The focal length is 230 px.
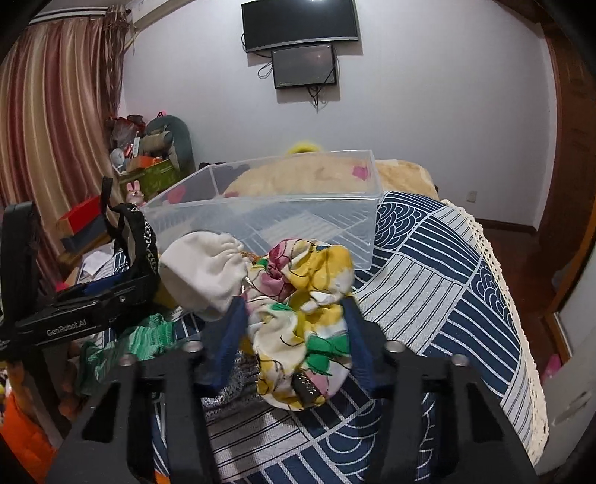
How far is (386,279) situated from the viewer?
176 millimetres

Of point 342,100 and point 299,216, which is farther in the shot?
point 342,100

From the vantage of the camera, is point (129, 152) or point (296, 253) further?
point (129, 152)

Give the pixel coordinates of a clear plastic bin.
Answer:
(369, 223)

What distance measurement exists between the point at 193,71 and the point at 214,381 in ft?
6.338

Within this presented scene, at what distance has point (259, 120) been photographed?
4.607 feet

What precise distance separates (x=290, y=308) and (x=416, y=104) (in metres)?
1.575

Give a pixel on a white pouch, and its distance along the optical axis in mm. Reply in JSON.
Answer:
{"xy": [205, 275], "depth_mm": 150}

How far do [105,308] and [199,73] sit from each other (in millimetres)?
1819

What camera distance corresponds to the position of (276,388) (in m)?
0.088

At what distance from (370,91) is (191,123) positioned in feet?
4.345

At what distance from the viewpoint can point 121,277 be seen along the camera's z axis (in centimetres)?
19.5

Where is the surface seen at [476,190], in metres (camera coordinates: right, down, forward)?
(1.388, -0.427, 1.272)

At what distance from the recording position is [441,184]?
4.411ft

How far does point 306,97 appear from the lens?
125.4cm

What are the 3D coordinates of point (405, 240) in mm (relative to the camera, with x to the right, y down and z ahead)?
(106, -6, 196)

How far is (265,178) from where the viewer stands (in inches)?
13.24

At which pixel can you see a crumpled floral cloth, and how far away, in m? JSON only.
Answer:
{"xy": [302, 315], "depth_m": 0.107}

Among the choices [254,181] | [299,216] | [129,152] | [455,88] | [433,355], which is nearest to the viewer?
[433,355]

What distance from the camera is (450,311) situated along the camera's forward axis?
0.129 meters
